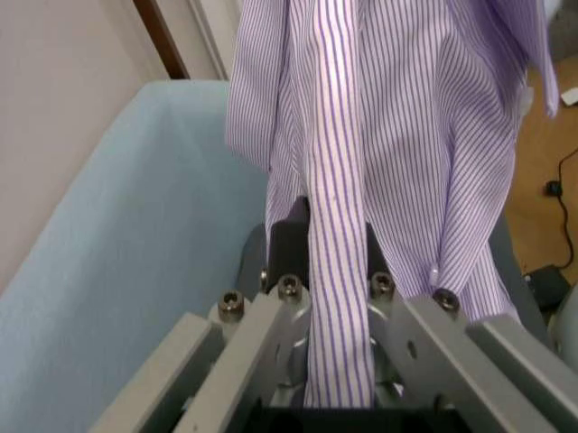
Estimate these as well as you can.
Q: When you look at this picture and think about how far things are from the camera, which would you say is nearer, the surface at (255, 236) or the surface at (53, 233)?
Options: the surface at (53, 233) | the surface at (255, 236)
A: the surface at (53, 233)
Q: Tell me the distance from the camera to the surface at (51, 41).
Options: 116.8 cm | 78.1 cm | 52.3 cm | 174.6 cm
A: 52.3 cm
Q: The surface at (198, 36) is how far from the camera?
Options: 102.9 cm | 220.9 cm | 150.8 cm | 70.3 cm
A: 102.9 cm
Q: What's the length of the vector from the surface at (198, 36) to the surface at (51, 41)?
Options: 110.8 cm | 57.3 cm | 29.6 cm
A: 57.3 cm
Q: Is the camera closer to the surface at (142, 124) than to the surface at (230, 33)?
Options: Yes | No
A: Yes
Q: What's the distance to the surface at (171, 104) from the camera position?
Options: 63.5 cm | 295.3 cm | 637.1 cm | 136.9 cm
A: 63.5 cm
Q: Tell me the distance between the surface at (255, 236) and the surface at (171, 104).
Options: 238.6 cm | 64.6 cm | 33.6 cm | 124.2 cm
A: 33.6 cm
